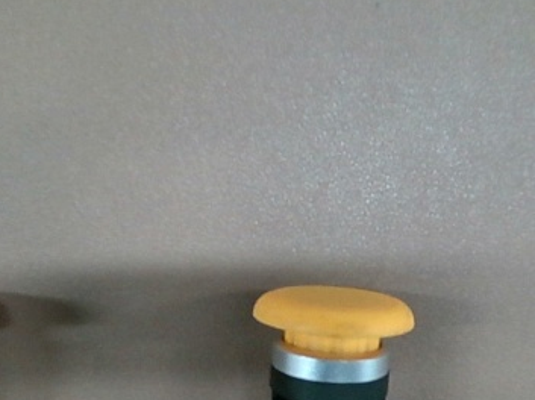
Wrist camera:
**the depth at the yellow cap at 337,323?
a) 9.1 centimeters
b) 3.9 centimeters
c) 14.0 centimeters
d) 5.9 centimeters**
c

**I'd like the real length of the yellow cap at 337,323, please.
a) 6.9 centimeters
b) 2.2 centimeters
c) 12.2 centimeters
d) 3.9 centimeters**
d

